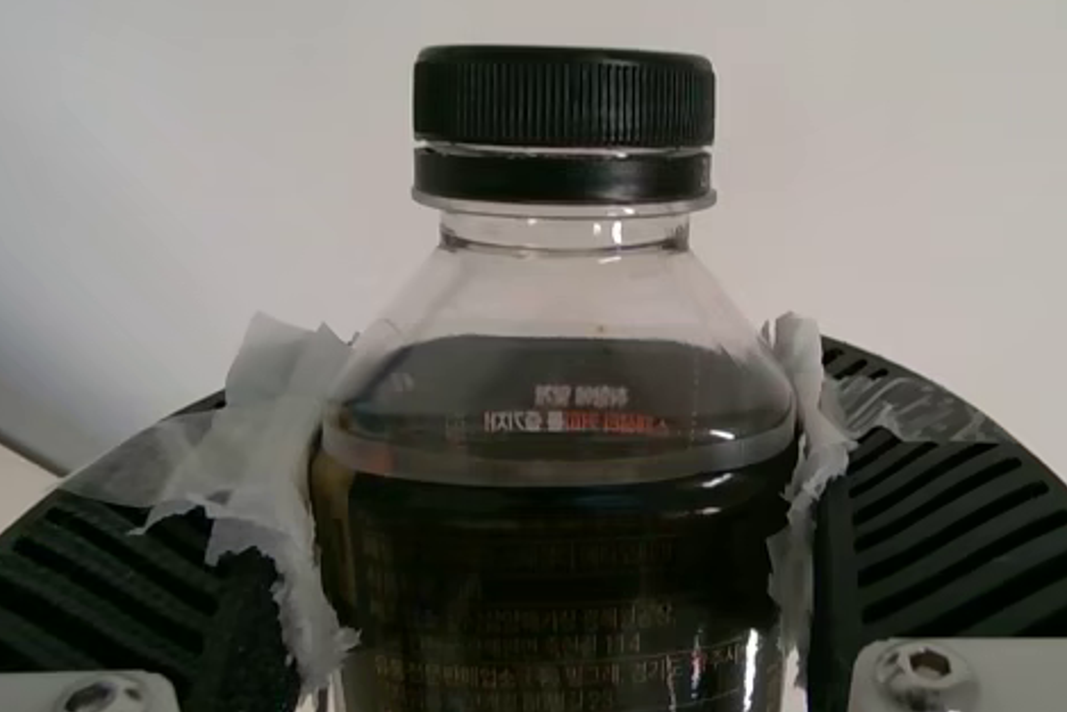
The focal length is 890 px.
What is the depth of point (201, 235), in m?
0.447
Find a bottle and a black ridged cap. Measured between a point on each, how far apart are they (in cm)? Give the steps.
Bottle: at (556, 458), depth ≈ 9.1 cm
Black ridged cap: at (585, 103), depth ≈ 9.6 cm
Gap across the image ≈ 3.8 cm
Depth gap = 9.6 − 9.1 = 0.5 cm
Total distance = √(gap across the image² + depth gap²) = √(3.8² + 0.5²) = 3.8 cm
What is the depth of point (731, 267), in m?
0.515
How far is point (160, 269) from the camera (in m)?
0.459
